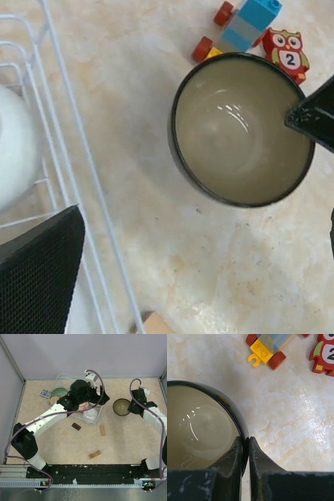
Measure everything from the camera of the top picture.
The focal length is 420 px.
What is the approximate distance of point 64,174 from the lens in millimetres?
403

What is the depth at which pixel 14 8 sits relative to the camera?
43.7 centimetres

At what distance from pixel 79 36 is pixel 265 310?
1.118 feet

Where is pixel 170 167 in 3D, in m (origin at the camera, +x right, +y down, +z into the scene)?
(0.005, 0.000, 0.436)

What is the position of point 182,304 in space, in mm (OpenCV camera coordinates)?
(15, 128, 398)

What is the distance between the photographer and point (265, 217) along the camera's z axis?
45.1 cm

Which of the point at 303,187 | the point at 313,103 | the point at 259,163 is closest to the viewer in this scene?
the point at 313,103

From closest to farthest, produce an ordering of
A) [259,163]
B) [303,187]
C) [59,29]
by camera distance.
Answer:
1. [259,163]
2. [59,29]
3. [303,187]

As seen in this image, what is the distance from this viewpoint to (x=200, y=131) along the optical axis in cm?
37.0

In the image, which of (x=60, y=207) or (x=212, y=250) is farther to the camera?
(x=212, y=250)

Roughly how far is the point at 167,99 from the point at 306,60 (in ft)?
0.630

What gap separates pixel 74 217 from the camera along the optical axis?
0.141 metres

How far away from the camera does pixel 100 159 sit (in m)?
0.417

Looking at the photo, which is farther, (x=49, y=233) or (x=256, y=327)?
(x=256, y=327)

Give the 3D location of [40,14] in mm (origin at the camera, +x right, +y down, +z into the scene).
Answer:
(-128, -156, 444)

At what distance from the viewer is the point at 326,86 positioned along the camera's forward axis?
30.7 centimetres

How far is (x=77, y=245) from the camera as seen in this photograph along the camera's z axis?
0.144 metres

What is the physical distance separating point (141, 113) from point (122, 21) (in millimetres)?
111

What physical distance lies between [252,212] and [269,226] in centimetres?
2.5

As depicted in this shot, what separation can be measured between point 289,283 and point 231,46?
260 millimetres

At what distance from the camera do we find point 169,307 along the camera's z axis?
0.393 meters

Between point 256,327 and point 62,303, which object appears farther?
point 256,327

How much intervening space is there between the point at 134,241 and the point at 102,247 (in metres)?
0.030
